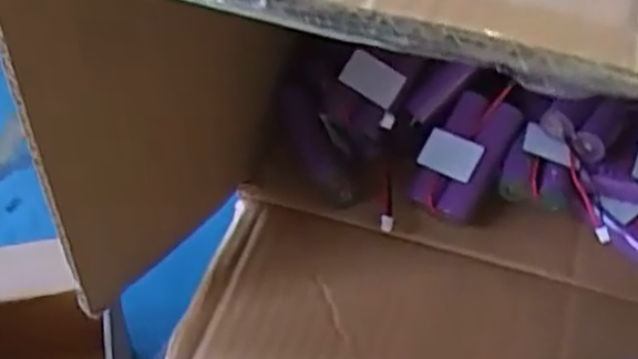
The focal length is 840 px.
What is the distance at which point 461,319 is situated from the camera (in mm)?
401

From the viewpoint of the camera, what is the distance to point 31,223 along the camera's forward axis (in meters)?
1.32

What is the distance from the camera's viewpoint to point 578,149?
415mm

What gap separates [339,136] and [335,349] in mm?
115

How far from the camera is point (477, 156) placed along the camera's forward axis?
420 millimetres

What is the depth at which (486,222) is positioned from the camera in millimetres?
435

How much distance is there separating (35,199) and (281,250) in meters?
0.98

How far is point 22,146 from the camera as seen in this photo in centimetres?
139.7

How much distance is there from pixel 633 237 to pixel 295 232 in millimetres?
173

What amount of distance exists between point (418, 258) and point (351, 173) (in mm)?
57

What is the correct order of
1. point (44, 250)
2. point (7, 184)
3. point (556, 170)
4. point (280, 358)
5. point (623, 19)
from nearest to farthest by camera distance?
1. point (623, 19)
2. point (280, 358)
3. point (556, 170)
4. point (44, 250)
5. point (7, 184)

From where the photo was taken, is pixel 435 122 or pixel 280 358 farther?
pixel 435 122

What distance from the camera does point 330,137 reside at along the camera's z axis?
445mm

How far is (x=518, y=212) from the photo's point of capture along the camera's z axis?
17.11 inches

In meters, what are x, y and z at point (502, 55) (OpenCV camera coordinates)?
(0.043, -0.029, 0.194)

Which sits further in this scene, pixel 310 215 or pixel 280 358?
pixel 310 215

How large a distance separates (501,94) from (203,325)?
186mm

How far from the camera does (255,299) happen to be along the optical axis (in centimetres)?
40.9

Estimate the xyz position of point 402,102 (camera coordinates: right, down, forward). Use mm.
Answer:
(45, -41, 447)

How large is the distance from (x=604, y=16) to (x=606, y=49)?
11 millimetres

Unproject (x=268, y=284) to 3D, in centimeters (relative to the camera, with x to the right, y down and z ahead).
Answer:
(-2.5, 5.2, 41.7)

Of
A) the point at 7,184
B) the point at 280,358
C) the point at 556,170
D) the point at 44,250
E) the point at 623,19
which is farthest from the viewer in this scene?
the point at 7,184

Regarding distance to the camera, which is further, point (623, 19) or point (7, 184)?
point (7, 184)
